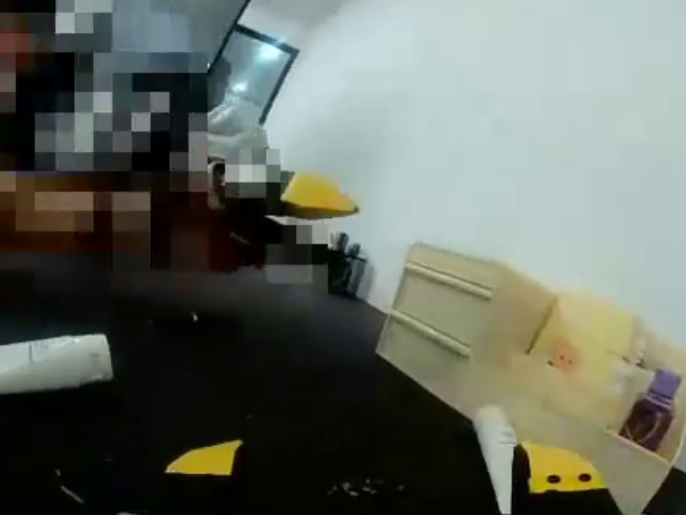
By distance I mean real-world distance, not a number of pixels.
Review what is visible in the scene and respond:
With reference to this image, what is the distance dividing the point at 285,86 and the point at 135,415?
2590 mm

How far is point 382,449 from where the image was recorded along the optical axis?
18.7cm

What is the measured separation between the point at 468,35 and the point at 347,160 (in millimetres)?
550

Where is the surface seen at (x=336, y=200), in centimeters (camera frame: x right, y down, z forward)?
(-0.4, -3.5, 20.6)

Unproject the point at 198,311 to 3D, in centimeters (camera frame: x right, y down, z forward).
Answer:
(-16.2, 5.6, 34.7)

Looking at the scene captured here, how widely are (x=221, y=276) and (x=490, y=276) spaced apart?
1.461ft

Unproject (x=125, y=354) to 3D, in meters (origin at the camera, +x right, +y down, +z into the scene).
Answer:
(-0.158, 0.063, 0.196)

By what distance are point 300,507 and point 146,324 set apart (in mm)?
217

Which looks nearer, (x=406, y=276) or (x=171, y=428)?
(x=171, y=428)

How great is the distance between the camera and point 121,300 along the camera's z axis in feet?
0.936

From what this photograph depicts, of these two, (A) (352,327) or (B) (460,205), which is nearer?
(A) (352,327)

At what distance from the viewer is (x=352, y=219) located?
3.112 feet

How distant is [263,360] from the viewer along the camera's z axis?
0.278 meters

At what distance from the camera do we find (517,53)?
569mm

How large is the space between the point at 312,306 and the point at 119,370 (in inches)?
15.81

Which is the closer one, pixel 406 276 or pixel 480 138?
pixel 406 276

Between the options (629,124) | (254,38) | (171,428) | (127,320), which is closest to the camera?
(171,428)

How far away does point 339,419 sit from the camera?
21.4cm

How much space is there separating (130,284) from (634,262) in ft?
2.105

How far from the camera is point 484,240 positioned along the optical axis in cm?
55.2

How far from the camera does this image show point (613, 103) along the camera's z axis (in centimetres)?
37.1

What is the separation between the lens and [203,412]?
170mm

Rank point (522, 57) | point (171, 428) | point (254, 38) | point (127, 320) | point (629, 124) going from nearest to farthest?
point (171, 428), point (127, 320), point (629, 124), point (522, 57), point (254, 38)
